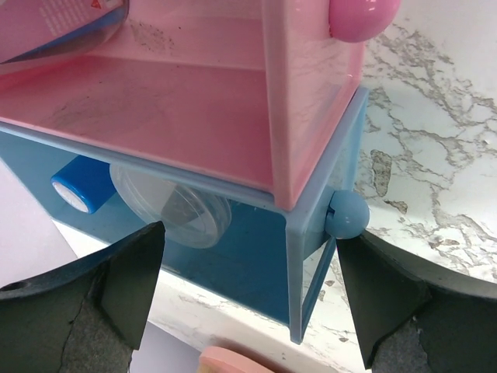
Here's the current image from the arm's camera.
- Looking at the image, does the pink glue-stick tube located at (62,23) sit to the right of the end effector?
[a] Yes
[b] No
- [b]
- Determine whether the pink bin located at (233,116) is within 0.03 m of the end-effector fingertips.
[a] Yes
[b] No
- [b]
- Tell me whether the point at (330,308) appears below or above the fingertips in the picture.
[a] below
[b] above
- [a]
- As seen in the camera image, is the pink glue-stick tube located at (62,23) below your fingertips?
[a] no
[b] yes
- [a]
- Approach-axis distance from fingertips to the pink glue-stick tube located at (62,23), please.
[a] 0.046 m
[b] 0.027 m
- [a]
